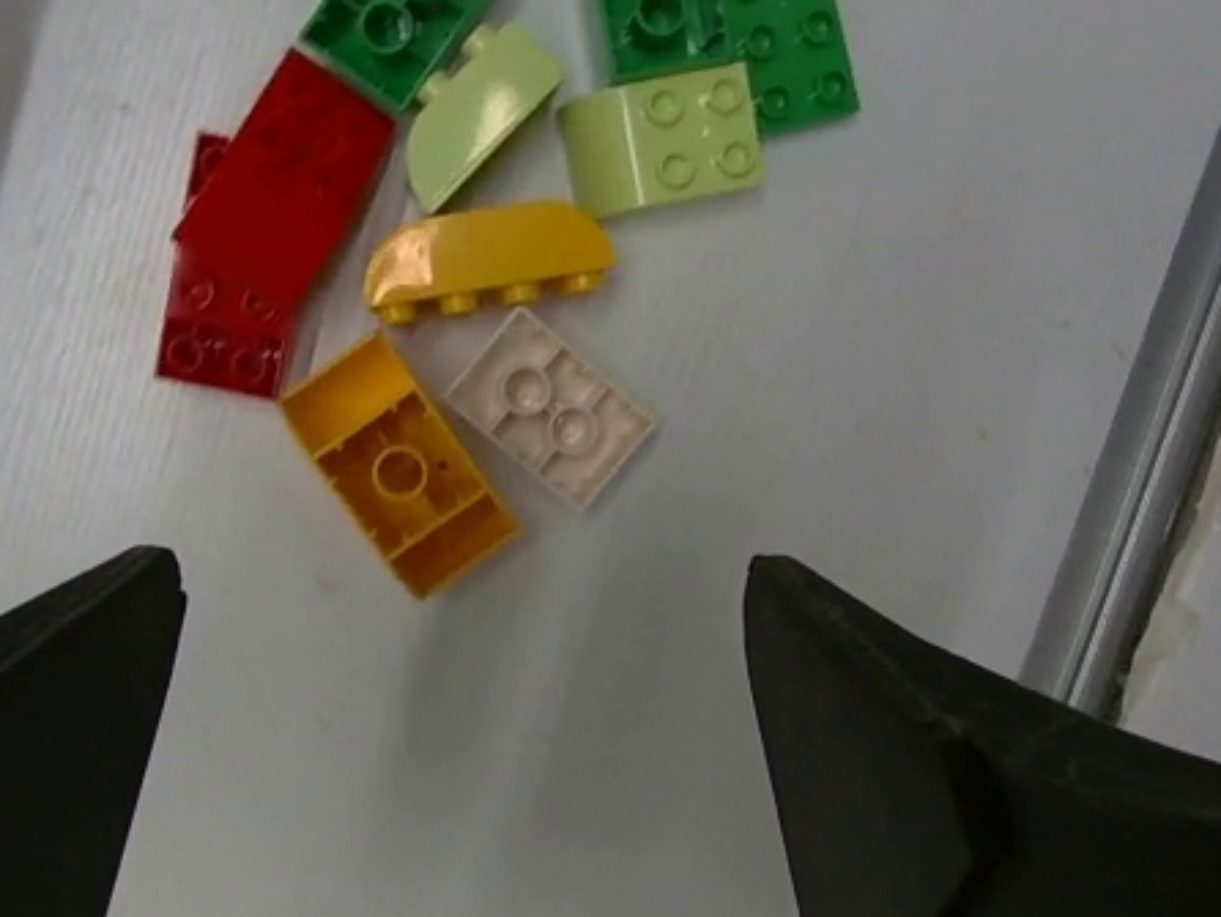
Taking x to grow rightward, would the offset dx = x_object - x_centre for the orange brick at (398, 463) be negative or positive? Negative
Which way should the orange brick at (398, 463) slide to get closer to the centre of the photo, right or left? Right
